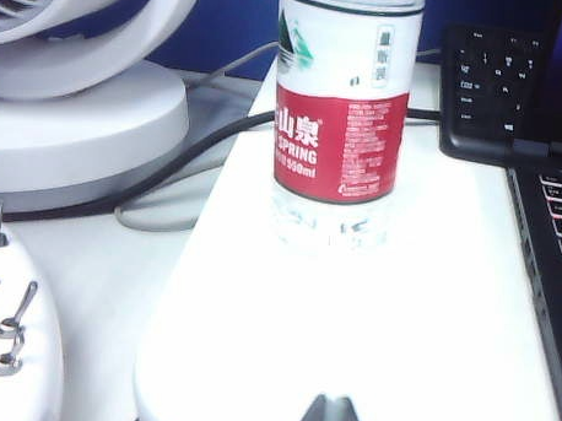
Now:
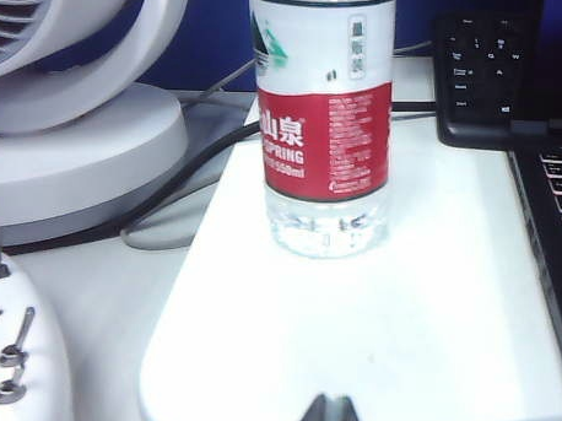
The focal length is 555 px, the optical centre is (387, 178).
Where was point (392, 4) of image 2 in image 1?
[419, 17]
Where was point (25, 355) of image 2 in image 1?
[23, 328]
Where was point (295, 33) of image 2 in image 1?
[323, 36]
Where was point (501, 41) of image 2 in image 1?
[509, 58]
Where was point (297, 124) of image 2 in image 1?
[314, 125]
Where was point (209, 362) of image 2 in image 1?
[206, 352]
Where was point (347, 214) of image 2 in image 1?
[353, 217]
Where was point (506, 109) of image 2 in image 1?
[509, 127]
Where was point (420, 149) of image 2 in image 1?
[422, 157]
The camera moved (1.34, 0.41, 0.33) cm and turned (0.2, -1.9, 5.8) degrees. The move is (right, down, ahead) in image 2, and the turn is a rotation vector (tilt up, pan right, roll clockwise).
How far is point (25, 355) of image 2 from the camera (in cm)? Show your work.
Match in image 1: (23, 328)
Lens distortion: small
Corrected for the turn = (23, 328) rotated by (-0.2, 1.9, -5.8) degrees = (65, 361)
Disparity in x = 65 − 25 = 40 px
Pixels from centre = 65 − 387 = -322 px
Depth = (focal length × move right − pixels from centre × move ahead) ÷ disparity = (555 × 1.34 − (-322) × 0.33) ÷ 40 = (743.7 − (-106.26)) ÷ 40 = 849.96 ÷ 40 = 21.2 cm
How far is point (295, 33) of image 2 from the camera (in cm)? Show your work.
Match in image 1: (323, 36)
Lens distortion: small
Corrected for the turn = (323, 36) rotated by (-0.2, 1.9, -5.8) degrees = (328, 45)
Disparity in x = 328 − 295 = 33 px
Pixels from centre = 328 − 387 = -59 px
Depth = (focal length × move right − pixels from centre × move ahead) ÷ disparity = (555 × 1.34 − (-59) × 0.33) ÷ 33 = (743.7 − (-19.47)) ÷ 33 = 763.17 ÷ 33 = 23.1 cm
